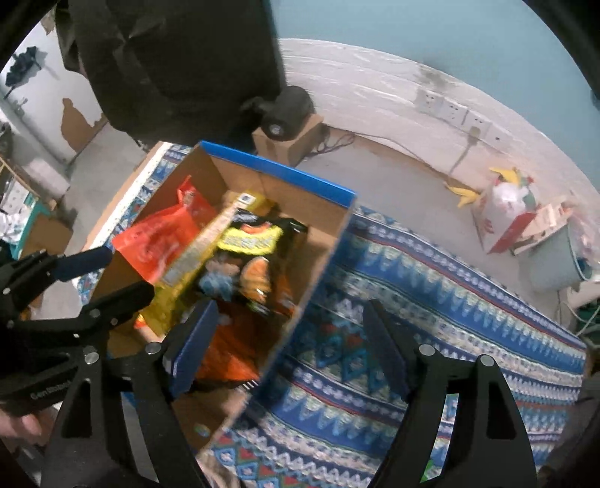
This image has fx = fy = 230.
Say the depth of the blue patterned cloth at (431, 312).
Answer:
The blue patterned cloth at (431, 312) sits about 24.9 cm away.
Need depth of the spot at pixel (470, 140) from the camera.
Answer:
Close to 53.4 cm.
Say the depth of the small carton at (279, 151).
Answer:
Estimated at 78.7 cm.
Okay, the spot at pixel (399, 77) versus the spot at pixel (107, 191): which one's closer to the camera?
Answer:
The spot at pixel (399, 77) is closer to the camera.
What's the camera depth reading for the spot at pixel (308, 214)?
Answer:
Around 29.5 cm.
